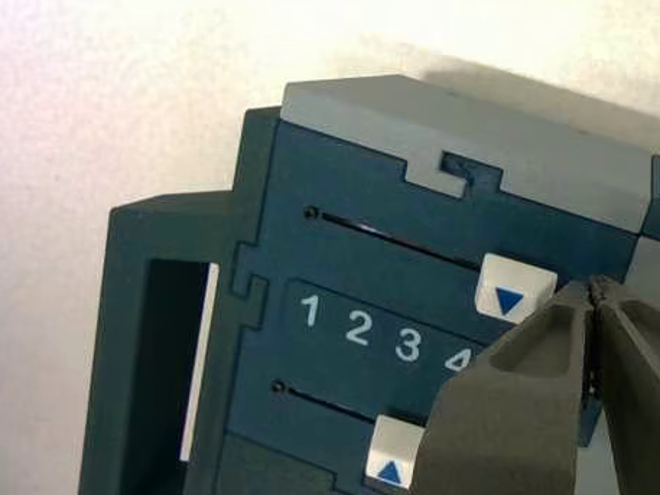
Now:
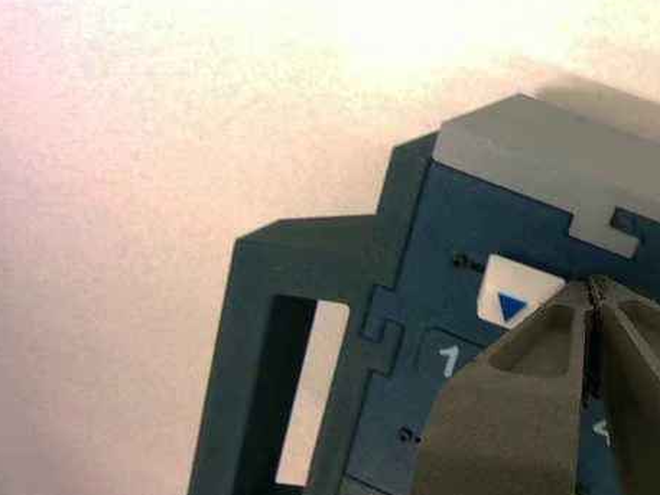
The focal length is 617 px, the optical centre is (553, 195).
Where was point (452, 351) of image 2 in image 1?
[313, 300]
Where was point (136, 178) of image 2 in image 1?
[51, 182]
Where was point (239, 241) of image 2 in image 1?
[114, 210]
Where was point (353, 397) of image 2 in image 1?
[227, 353]
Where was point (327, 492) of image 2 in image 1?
[211, 454]
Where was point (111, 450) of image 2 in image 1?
[39, 460]
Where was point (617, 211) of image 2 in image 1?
[445, 155]
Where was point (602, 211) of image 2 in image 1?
[432, 156]
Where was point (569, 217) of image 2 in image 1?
[404, 163]
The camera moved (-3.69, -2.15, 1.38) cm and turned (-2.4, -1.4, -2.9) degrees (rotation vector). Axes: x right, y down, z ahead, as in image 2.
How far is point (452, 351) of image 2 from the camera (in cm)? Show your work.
Same point in image 1: (313, 300)
Lens distortion: small
Corrected for the turn = (313, 300) rotated by (2.4, 1.4, 2.9) degrees = (327, 261)
Disparity in x = 327 - 452 = -125 px
Pixels from centre = 327 - 553 = -226 px
Depth = (focal length * move right - pixels from centre * move ahead) / disparity = (617 * (-3.69) - (-226) * 1.38) / (-125) = (-2276.73 - (-311.88)) / (-125) = -1964.85 / (-125) = 15.7 cm
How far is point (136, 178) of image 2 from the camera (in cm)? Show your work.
Same point in image 1: (51, 182)
Lens distortion: too large to triangulate
Depth by eye ≈ 26.8 cm
